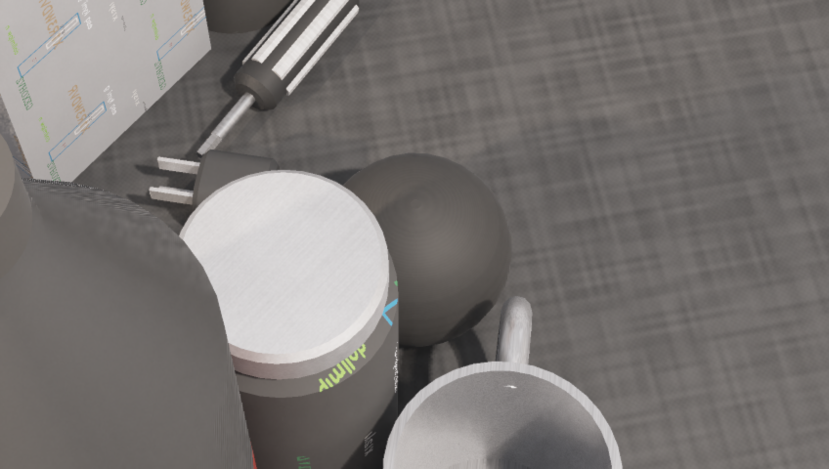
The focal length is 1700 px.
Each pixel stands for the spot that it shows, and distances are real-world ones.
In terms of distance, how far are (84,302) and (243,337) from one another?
141mm

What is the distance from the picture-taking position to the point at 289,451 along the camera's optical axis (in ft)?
1.678

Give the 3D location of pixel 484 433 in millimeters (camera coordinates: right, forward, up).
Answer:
(23, 568, -66)

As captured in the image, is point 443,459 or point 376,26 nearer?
point 443,459

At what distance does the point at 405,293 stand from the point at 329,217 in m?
0.093

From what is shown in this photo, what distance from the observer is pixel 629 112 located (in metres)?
0.660

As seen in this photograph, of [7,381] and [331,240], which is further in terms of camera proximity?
[331,240]

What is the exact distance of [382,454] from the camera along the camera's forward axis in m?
0.559

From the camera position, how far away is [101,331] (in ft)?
1.062

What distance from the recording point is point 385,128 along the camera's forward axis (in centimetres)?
65.6

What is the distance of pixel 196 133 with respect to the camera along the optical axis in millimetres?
654

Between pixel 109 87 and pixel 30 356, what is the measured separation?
322 mm

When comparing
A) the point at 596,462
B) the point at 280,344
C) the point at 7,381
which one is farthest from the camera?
the point at 596,462

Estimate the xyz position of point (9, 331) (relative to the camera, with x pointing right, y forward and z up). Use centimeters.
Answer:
(-7.3, 30.8, -1.8)

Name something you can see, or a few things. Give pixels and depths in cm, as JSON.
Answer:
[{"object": "ball", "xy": [437, 242], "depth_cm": 56.1}, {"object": "jar", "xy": [304, 317], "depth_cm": 46.2}]

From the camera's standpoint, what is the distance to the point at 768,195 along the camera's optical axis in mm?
644

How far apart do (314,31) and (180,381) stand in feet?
1.073

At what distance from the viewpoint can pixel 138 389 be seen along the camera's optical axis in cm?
33.4
